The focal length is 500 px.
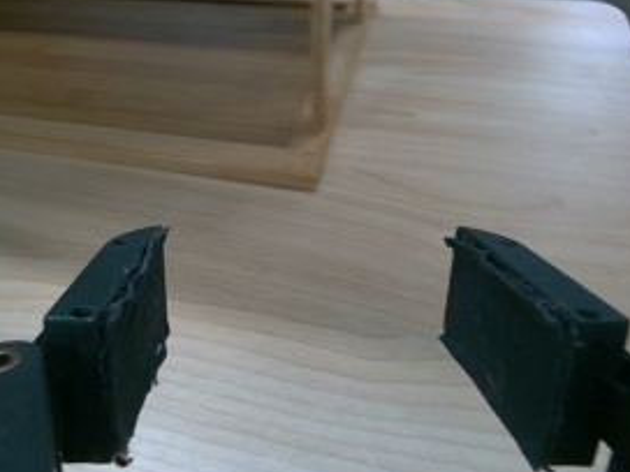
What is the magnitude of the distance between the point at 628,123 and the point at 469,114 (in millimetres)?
82

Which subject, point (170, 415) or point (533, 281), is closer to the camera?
point (533, 281)

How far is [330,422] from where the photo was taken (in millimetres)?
172

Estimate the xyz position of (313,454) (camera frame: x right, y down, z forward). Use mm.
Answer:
(-1, 71, 165)

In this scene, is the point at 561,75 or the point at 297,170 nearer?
the point at 297,170

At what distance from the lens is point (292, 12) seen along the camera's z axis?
38.0cm

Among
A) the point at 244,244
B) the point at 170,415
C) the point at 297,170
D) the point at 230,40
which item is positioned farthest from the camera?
the point at 230,40

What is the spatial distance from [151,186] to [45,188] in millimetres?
58

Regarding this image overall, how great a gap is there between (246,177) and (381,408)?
5.19 inches

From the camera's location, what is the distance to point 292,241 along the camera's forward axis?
0.228m

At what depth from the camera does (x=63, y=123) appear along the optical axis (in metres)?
0.278

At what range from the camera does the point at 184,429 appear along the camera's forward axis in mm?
169

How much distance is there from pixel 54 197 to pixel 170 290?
94mm

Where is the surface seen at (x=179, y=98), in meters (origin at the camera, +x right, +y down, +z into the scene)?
(-0.084, -0.085, 0.301)

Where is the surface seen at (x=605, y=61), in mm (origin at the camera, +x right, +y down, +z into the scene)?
(181, -110, 334)

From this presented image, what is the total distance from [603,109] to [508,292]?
26.3 centimetres

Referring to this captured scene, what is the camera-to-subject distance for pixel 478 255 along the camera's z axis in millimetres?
92

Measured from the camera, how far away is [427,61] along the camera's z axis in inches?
13.28

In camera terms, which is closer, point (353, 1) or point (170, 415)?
point (170, 415)

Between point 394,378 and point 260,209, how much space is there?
0.102 meters

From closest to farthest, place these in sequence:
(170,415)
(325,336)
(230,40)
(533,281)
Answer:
(533,281) < (170,415) < (325,336) < (230,40)

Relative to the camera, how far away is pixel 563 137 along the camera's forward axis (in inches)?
11.03

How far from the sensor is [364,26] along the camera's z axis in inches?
14.12
